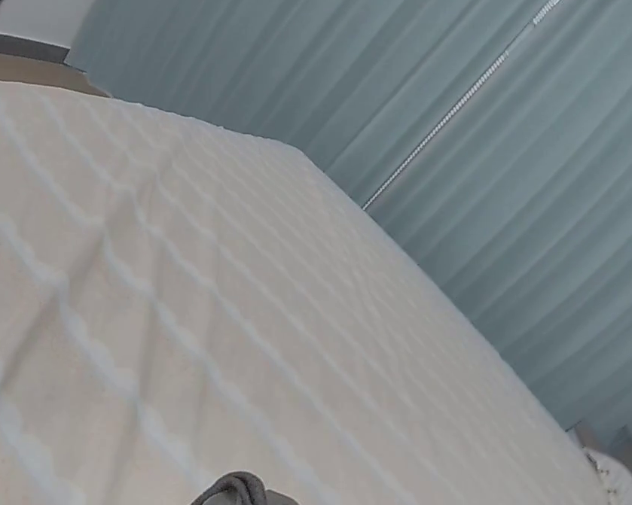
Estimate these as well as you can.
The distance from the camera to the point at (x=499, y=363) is 42 inches.
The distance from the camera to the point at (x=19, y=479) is 5 inches.
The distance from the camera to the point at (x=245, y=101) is 64 inches.
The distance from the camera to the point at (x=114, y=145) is 18 inches.
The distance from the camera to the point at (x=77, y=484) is 6 inches.
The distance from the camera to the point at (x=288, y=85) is 61 inches.
